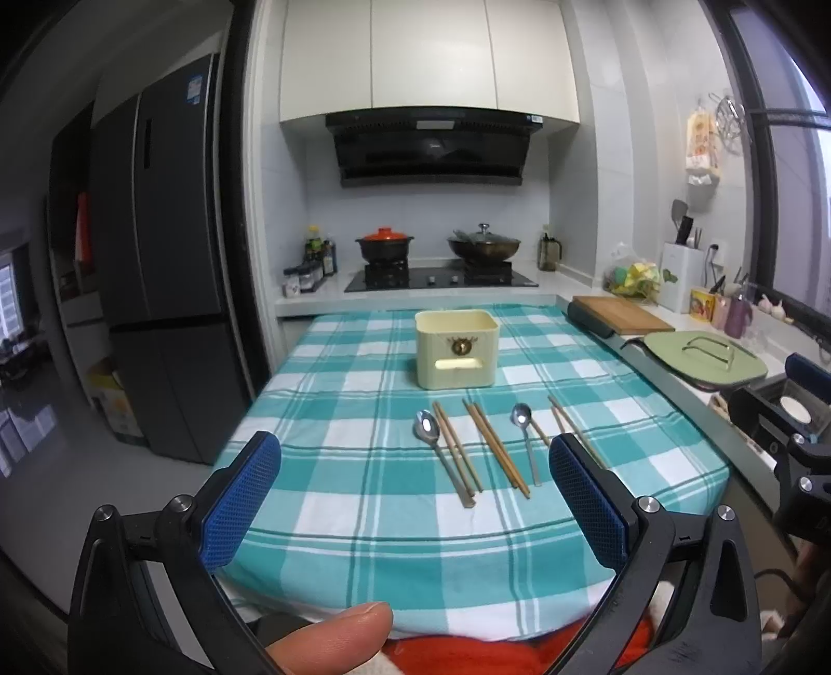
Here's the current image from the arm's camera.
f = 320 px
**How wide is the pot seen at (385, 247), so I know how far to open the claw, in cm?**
19.8 cm

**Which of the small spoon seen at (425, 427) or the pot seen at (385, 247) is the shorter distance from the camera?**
the small spoon

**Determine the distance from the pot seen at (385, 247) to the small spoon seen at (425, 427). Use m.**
0.915 m

